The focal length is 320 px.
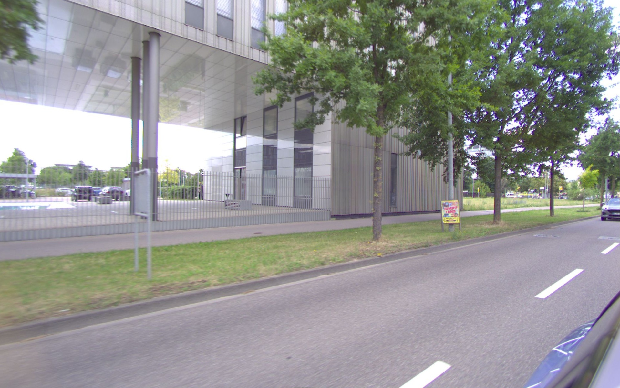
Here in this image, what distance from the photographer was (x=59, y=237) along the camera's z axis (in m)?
9.99

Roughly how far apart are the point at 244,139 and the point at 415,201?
44.8ft

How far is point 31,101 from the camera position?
2194 centimetres

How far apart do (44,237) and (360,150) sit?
15098 millimetres

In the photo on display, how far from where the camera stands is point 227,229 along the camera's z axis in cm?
1291

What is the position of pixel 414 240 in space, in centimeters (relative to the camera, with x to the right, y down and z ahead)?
(331, 145, 972)

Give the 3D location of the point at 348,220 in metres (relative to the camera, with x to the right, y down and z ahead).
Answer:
(2.25, 1.57, 17.03)

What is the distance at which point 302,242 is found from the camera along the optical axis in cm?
957

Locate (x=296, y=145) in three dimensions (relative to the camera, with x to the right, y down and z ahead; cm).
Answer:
(-55, -271, 1995)

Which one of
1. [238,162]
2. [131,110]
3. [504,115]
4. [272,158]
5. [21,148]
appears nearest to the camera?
[131,110]

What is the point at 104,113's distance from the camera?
2507 centimetres

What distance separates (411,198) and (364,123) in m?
14.9

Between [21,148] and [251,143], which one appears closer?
[251,143]

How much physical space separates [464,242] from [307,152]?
36.9 ft

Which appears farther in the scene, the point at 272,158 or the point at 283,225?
the point at 272,158

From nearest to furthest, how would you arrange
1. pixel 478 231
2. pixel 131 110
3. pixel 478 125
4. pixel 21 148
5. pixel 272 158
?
pixel 478 231 → pixel 478 125 → pixel 131 110 → pixel 272 158 → pixel 21 148

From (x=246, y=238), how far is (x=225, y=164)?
59.4 feet

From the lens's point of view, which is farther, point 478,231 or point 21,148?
point 21,148

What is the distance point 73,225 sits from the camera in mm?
10581

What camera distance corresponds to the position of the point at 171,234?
11130 millimetres

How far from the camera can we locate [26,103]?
22.5 metres

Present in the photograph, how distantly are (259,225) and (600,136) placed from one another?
40950 millimetres

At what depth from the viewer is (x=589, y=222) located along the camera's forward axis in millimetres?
18219
